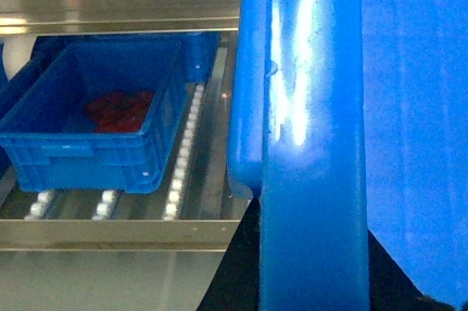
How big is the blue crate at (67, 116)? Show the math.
Physical span ≈ 40.2 cm
Edges: (7, 116), (180, 116)
Apparent span = 180 - 7 = 173 px
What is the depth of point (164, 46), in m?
1.224
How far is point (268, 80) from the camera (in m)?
0.072
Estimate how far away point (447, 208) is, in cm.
21.7
